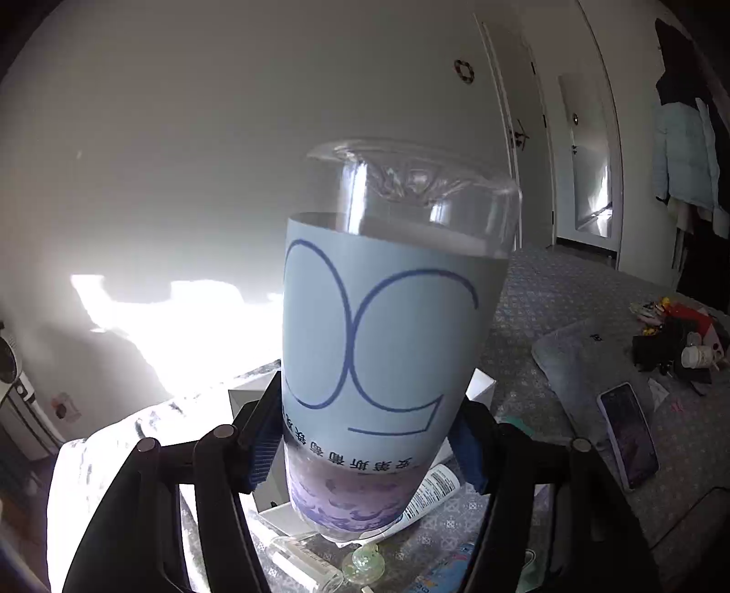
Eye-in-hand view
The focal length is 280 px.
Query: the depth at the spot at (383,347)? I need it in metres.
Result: 0.066 metres
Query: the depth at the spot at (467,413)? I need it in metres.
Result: 0.091 metres
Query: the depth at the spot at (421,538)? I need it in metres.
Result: 0.251 metres
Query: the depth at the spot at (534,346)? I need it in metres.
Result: 0.479 metres
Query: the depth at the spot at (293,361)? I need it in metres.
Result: 0.080 metres
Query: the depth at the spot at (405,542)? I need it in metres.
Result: 0.251 metres
